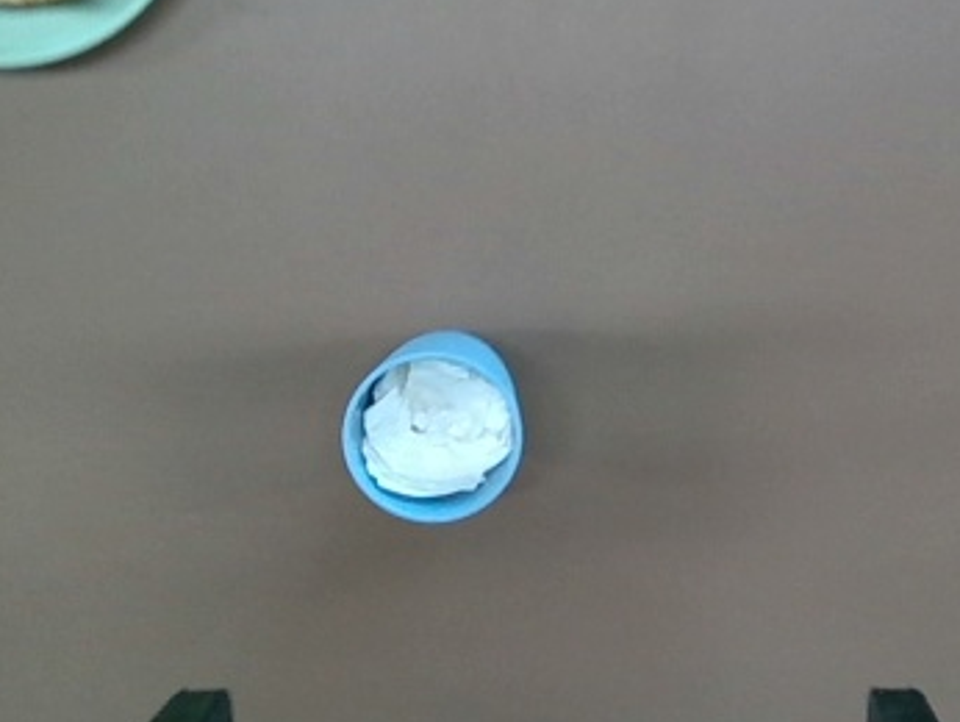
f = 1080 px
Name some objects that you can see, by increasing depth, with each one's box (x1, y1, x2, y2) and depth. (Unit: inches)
crumpled white paper: [363, 361, 513, 497]; 19.7 in
blue cup: [341, 330, 524, 525]; 20.1 in

